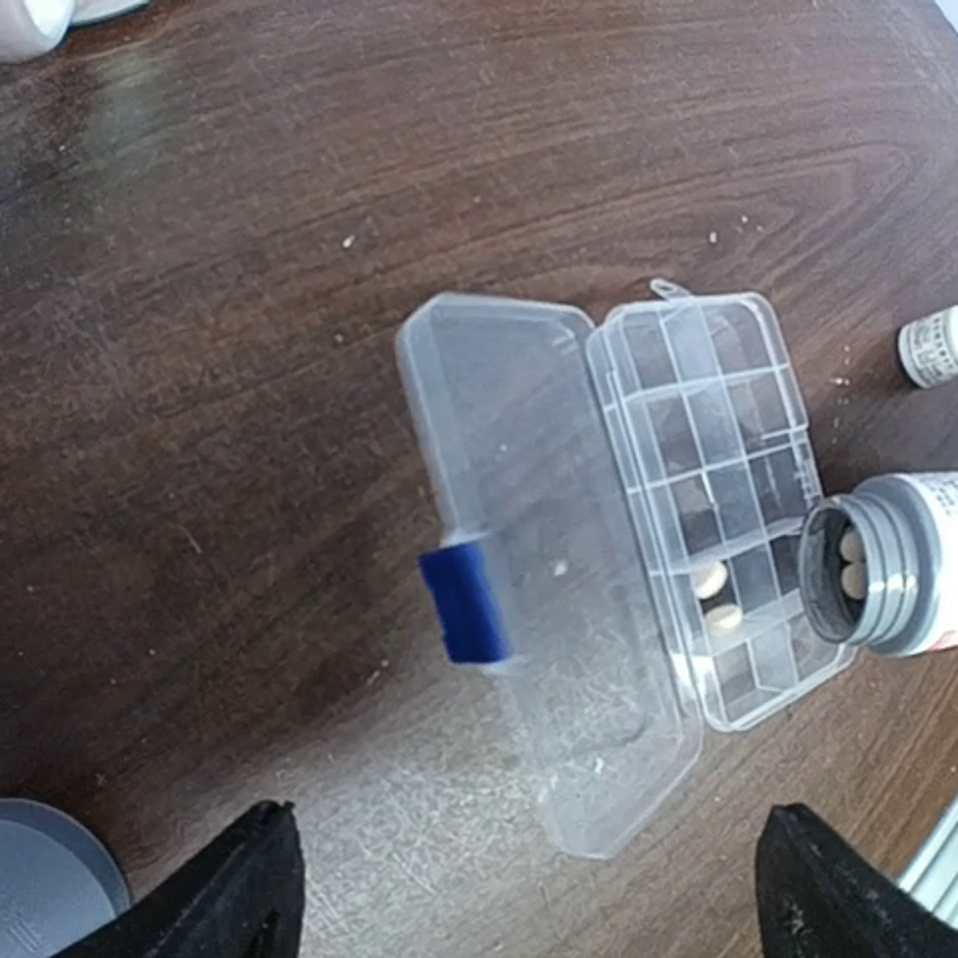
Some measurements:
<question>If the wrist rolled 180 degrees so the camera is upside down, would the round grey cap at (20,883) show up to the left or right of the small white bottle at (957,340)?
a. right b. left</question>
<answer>a</answer>
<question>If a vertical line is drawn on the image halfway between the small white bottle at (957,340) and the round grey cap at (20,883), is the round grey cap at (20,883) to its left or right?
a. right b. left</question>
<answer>b</answer>
